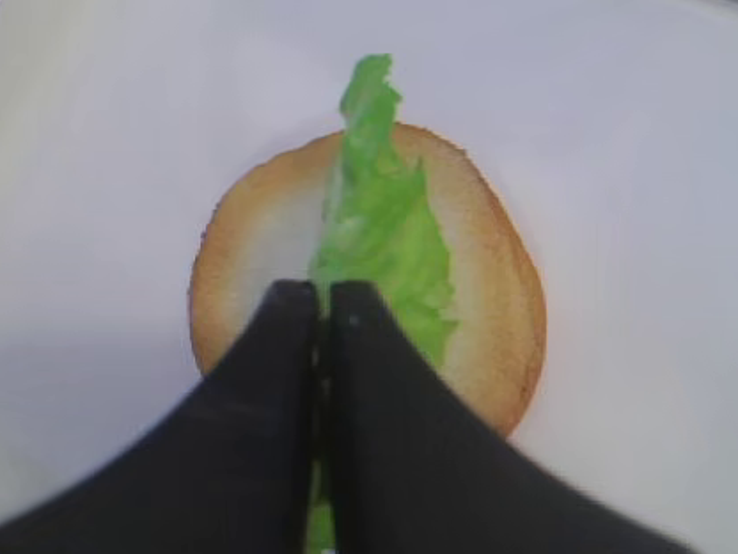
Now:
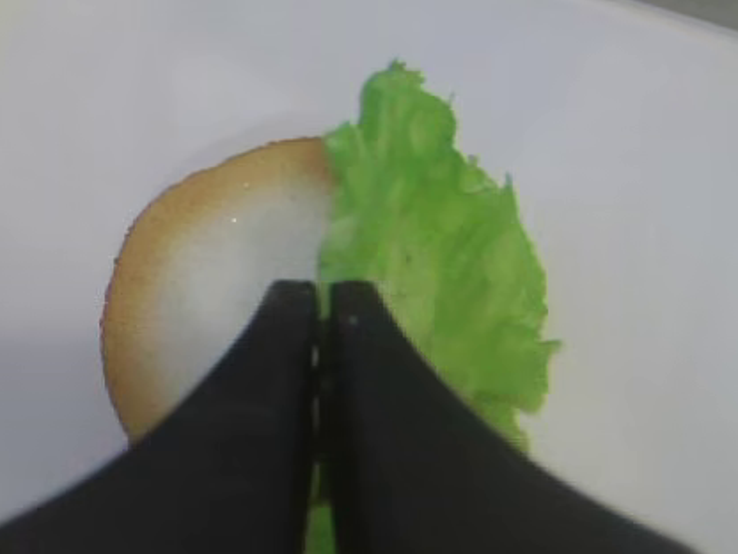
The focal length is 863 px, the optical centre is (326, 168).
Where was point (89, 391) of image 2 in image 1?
[174, 360]
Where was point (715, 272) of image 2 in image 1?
out of view
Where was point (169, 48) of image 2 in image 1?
[254, 38]
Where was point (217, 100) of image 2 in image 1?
[299, 88]
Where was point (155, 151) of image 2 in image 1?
[239, 136]
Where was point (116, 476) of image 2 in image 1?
on the gripper
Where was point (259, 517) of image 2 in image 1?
on the gripper
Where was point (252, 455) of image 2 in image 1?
on the gripper
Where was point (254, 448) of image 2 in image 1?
on the gripper
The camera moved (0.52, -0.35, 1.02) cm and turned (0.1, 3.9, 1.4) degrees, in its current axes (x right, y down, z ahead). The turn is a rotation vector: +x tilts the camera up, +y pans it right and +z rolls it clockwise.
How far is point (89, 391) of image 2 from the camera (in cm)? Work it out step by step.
In image 1: (174, 360)
Lens distortion: small
Corrected for the turn = (174, 360) rotated by (-0.1, -3.9, -1.4) degrees = (117, 369)
Parallax in x = 117 − 89 = 28 px
Pixels from centre = 117 − 326 = -209 px
Depth = (focal length × move right − pixels from centre × move ahead) ÷ parallax = (863 × 0.52 − (-209) × 1.02) ÷ 28 = (448.76 − (-213.18)) ÷ 28 = 661.94 ÷ 28 = 23.6 cm
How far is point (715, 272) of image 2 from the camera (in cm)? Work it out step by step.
In image 1: out of view, so can't triangulate
Depth by eye ≈ 20.3 cm
